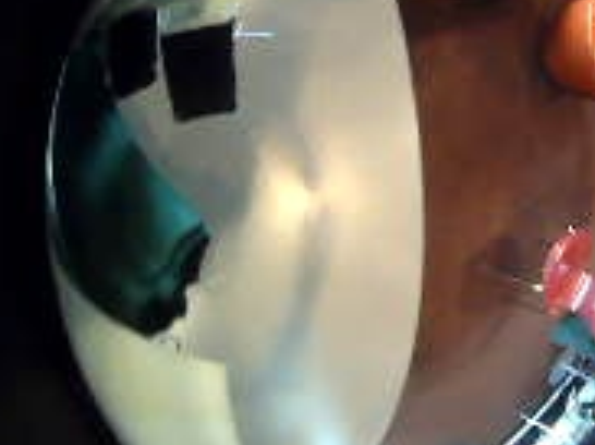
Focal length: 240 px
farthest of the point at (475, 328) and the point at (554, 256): The point at (475, 328).
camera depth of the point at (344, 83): 0.155 m.
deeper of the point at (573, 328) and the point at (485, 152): The point at (573, 328).
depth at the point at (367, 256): 0.184 m.
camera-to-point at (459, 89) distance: 0.827 m.
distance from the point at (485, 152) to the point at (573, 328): 1.899 m.
